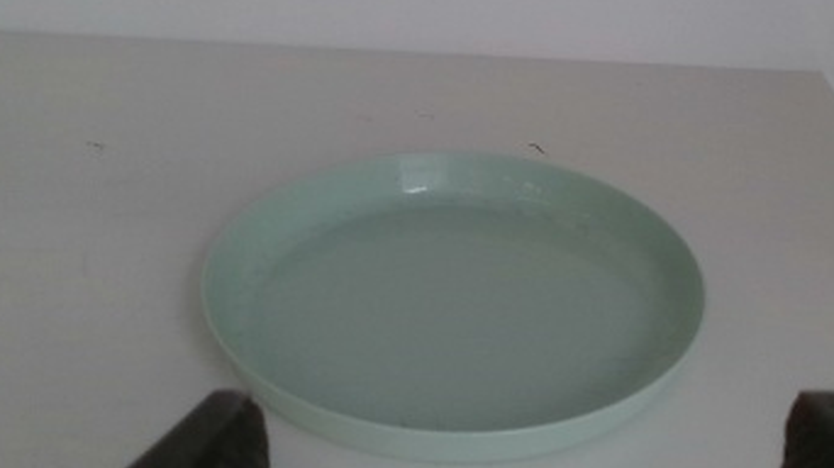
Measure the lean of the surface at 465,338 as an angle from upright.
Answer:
89°.
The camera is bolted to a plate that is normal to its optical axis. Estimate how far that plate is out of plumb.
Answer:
31°.
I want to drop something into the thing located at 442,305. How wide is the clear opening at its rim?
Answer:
0.18 m.
